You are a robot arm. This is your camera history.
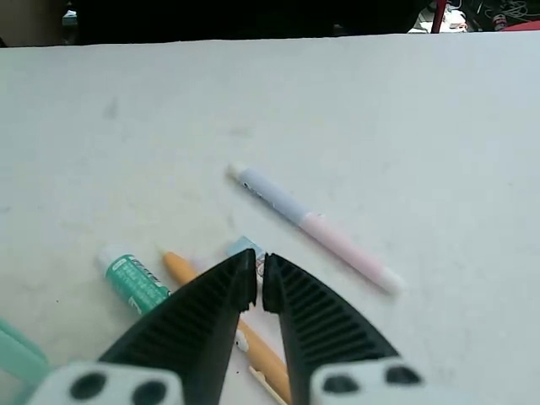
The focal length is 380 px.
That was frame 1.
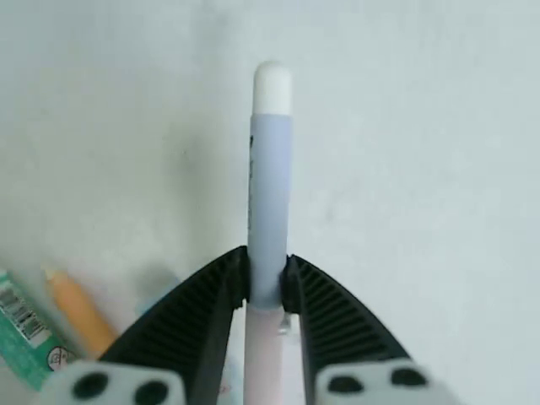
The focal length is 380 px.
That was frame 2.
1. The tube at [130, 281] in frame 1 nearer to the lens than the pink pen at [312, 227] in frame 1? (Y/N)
Y
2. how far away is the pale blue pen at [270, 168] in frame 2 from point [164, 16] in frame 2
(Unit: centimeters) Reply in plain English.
The vector from point [164, 16] in frame 2 to the pale blue pen at [270, 168] in frame 2 has a length of 7.2 cm.
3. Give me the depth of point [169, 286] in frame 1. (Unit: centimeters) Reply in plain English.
From the lens, point [169, 286] in frame 1 is about 21.8 cm away.
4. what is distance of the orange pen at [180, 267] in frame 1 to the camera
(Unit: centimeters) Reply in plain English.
The camera is separated from the orange pen at [180, 267] in frame 1 by 21.7 cm.
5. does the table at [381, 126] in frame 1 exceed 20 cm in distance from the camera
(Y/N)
Y
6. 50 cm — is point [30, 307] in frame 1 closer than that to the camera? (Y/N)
Y
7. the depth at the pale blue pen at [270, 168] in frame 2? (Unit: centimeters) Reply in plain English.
Judging by eye, the pale blue pen at [270, 168] in frame 2 is 12.0 cm from the camera.
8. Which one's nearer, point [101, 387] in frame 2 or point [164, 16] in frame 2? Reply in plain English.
When point [101, 387] in frame 2 and point [164, 16] in frame 2 are compared by distance to the camera, the closer is point [101, 387] in frame 2.
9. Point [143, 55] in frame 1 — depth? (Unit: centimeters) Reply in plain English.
Relative to the camera, point [143, 55] in frame 1 sits at a depth of 33.4 cm.
